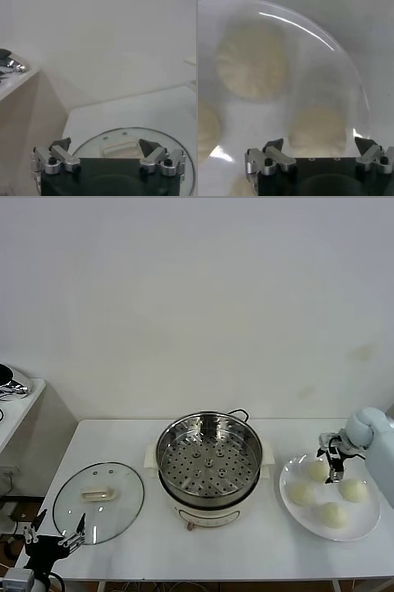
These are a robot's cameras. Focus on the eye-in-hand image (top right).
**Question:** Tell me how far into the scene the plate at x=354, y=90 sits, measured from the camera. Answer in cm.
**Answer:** 23.4 cm

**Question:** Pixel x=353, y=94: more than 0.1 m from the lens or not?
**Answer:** Yes

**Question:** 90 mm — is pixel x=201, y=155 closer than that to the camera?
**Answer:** No

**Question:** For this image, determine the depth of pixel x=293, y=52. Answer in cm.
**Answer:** 22.6 cm

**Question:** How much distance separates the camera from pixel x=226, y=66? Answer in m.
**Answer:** 0.220 m

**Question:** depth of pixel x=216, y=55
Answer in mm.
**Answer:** 216 mm

